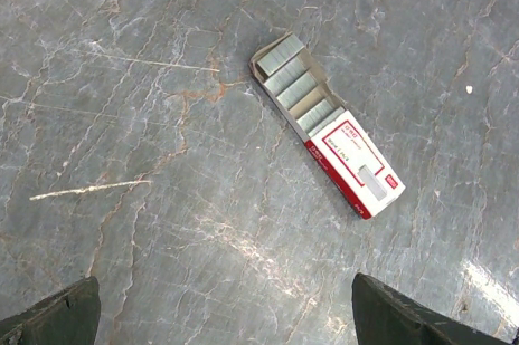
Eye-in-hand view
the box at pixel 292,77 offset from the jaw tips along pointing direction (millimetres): 198
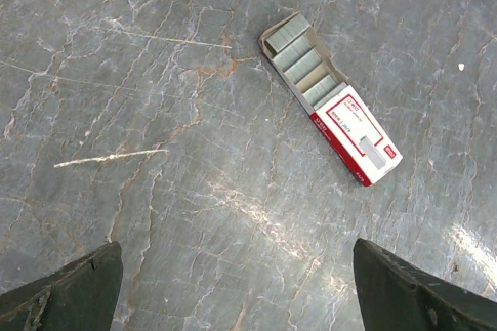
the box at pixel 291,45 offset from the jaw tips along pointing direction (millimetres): 197
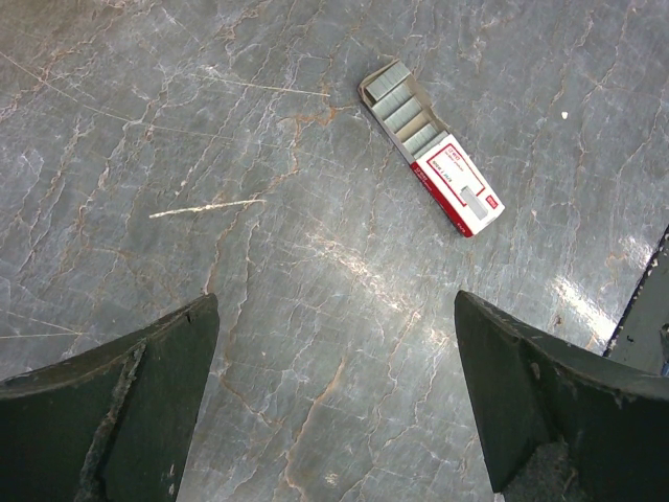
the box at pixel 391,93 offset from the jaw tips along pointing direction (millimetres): 196
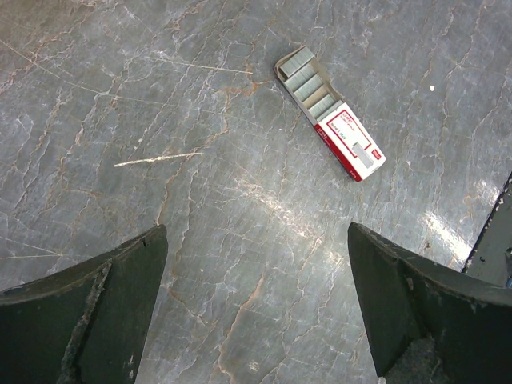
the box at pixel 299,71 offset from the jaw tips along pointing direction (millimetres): 196
